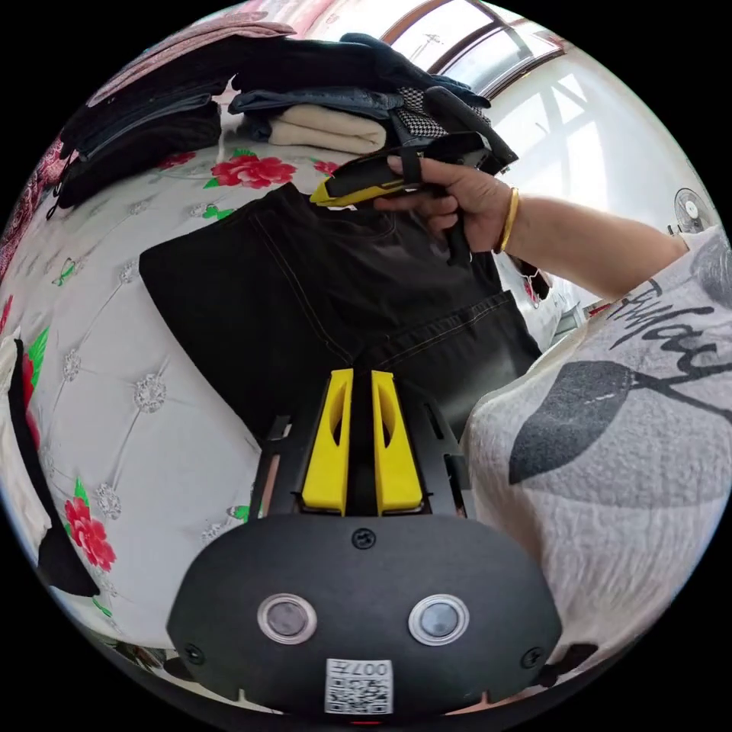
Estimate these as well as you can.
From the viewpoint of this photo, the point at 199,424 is 5.6 inches away.
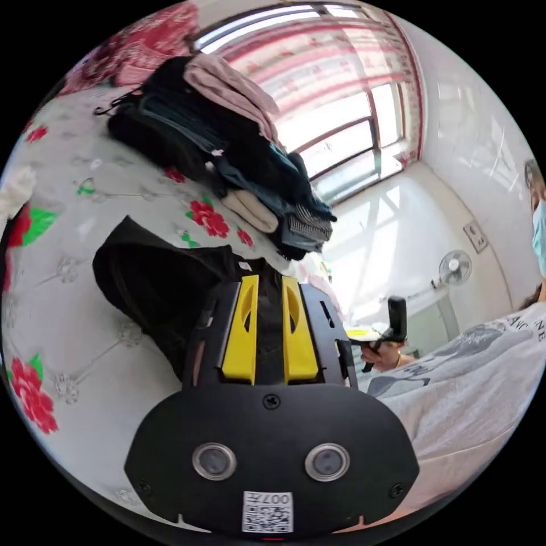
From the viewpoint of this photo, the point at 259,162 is 16.9 inches away.
